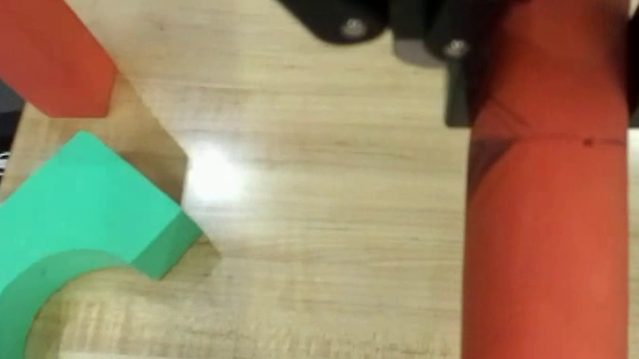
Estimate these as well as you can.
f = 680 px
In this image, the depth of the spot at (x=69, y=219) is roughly 315 mm.
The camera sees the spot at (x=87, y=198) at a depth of 317 mm.
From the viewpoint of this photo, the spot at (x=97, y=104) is 359 mm away.
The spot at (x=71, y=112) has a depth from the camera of 362 mm.
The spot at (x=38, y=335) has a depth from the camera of 332 mm.
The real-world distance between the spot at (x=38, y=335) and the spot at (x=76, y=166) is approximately 80 mm.
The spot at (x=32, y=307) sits 330 mm from the camera.
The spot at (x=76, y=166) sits 321 mm from the camera.
